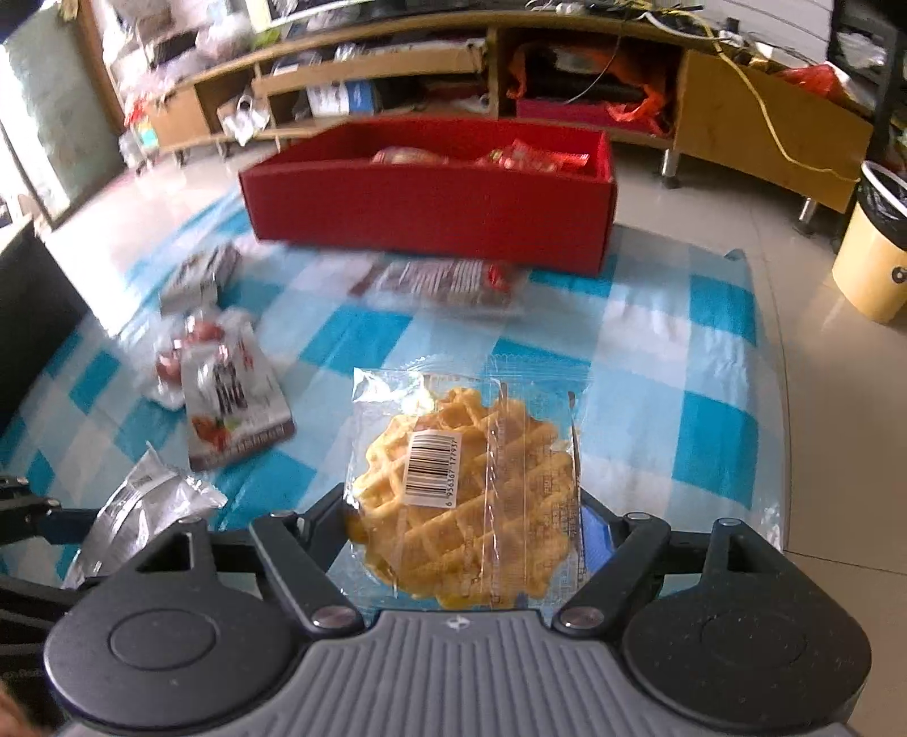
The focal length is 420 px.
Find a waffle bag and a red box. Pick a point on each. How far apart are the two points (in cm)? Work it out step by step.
Waffle bag: pixel (464, 474), depth ≈ 12.3 cm
Red box: pixel (322, 193), depth ≈ 27.3 cm
Offset across the image ≈ 19.8 cm
Depth offset = 27.3 - 12.3 = 15.0 cm
Straight-line distance = sqrt(offset across the image^2 + depth offset^2) = sqrt(19.8^2 + 15.0^2) = 24.8 cm
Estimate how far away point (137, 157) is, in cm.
155.6
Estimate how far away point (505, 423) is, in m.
0.13
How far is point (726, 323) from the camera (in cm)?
23.5
